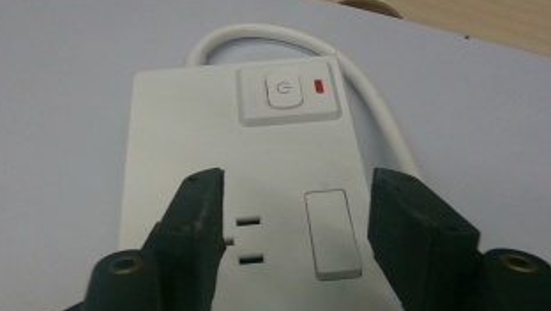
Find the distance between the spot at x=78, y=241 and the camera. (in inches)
Depth: 5.8 in.

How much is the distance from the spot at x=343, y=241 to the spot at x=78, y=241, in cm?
Somewhere around 10.3 cm.

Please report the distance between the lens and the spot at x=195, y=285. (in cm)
Roughly 6.8 cm from the viewpoint.

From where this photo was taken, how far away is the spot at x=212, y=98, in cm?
The spot at x=212, y=98 sits about 15.0 cm away.

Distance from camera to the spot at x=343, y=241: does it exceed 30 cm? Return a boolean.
false

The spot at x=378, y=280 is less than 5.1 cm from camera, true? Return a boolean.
false

